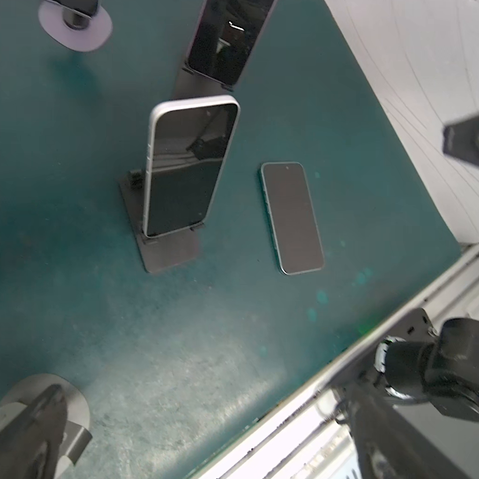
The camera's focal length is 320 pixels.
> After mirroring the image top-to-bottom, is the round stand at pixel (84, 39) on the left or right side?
left
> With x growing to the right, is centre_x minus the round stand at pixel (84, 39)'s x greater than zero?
yes
